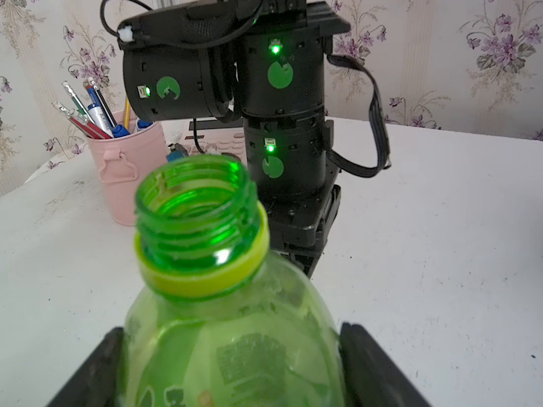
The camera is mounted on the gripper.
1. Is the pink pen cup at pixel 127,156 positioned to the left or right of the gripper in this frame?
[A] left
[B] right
[A] left
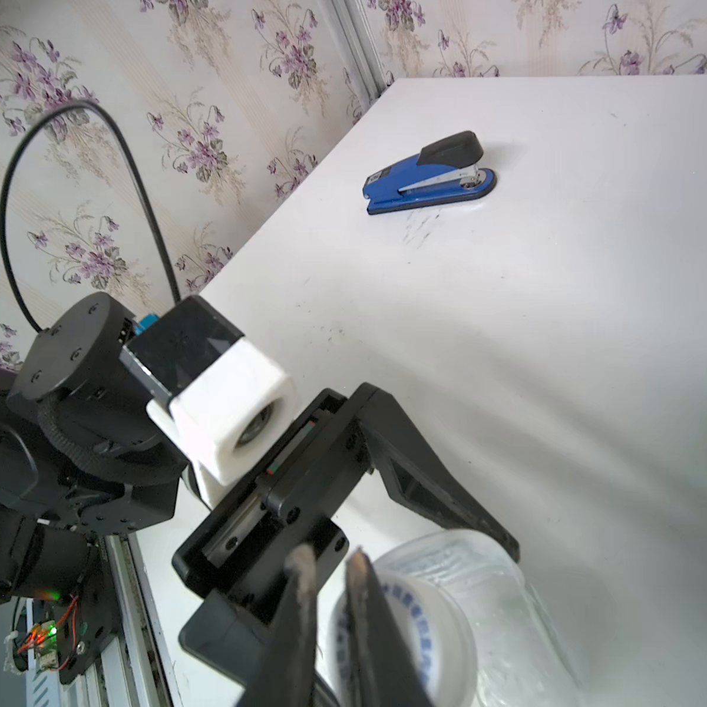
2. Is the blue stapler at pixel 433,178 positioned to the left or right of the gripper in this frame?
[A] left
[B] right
[B] right
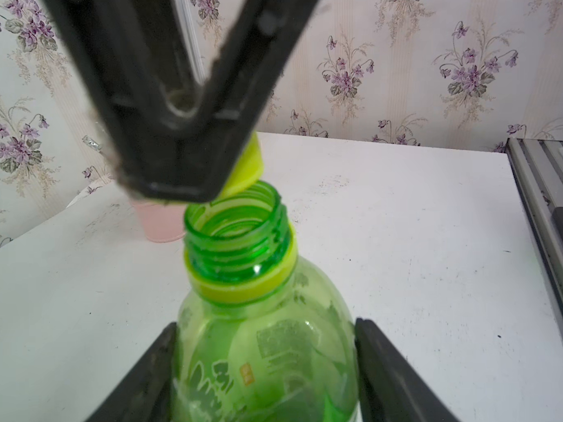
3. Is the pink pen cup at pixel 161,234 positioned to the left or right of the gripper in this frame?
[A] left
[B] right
[A] left
